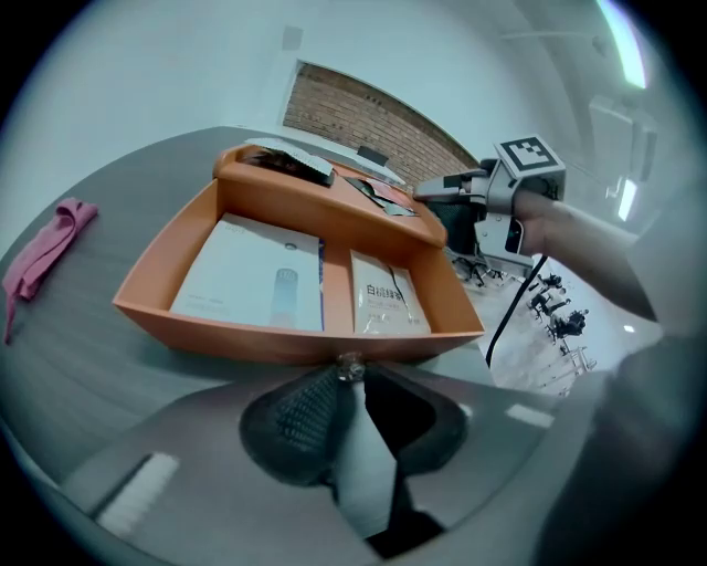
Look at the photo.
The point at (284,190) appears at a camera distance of 0.13 meters.
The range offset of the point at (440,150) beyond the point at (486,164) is 1.40 meters.
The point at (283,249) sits 0.14 meters from the camera.
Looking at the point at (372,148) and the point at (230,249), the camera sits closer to the point at (230,249).
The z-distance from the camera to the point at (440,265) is 0.17 meters.
